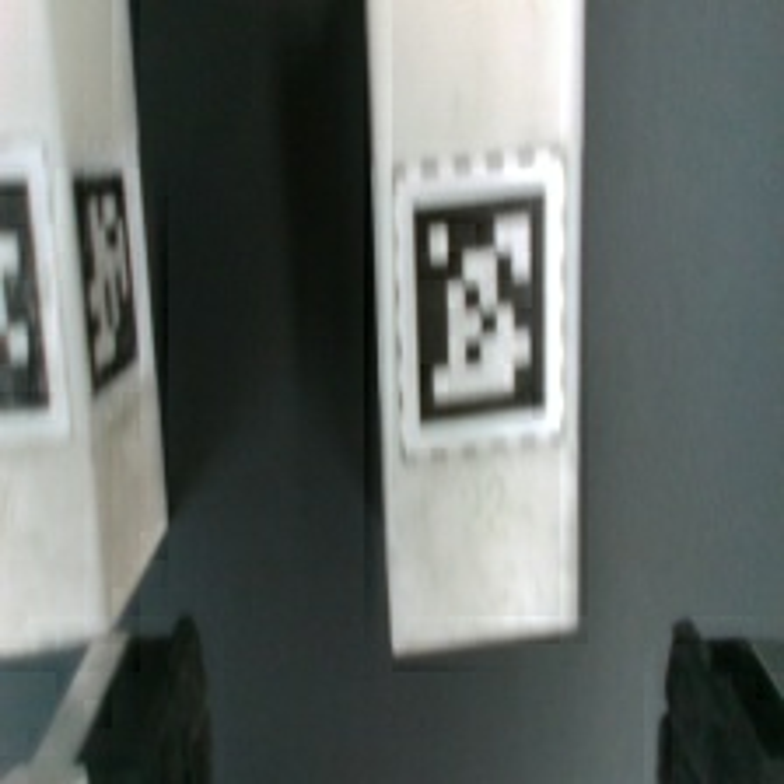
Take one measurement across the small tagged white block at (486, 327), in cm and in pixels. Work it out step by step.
Physical size ≈ 3.0 cm
Edge pixels: (379, 327), (575, 327)
Apparent size = 575 − 379 = 196 px
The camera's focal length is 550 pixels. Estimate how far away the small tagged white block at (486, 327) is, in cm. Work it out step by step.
Distance from the camera = focal length × physical size ÷ apparent size = 550 × 3.0 ÷ 196 = 8.4 cm
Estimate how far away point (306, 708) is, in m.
0.12
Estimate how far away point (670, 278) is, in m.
0.12
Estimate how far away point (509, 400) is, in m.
0.09
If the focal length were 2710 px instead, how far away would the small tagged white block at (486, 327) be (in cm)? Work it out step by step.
Distance from the camera = focal length × physical size ÷ apparent size = 2710 × 3.0 ÷ 196 = 41.5 cm
